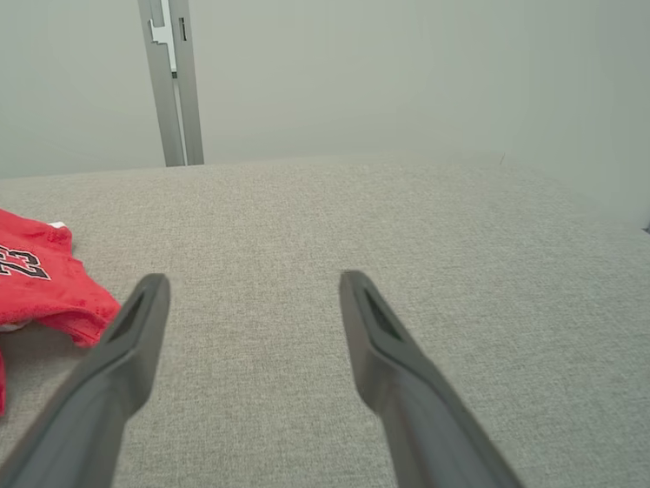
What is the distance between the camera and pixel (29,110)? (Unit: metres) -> Around 0.675m.
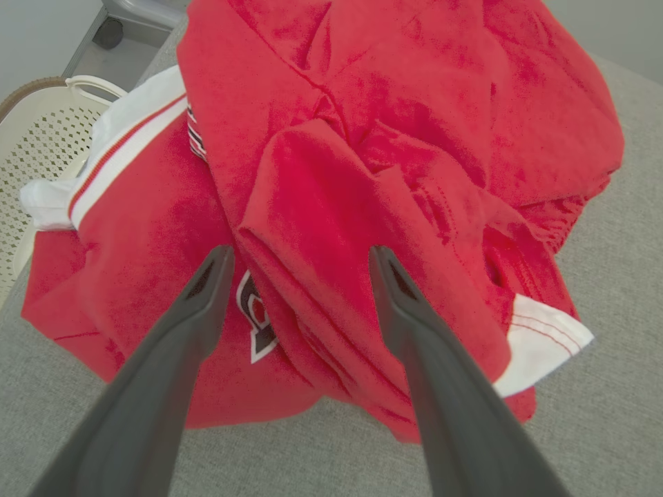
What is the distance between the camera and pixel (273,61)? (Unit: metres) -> Around 0.130m.
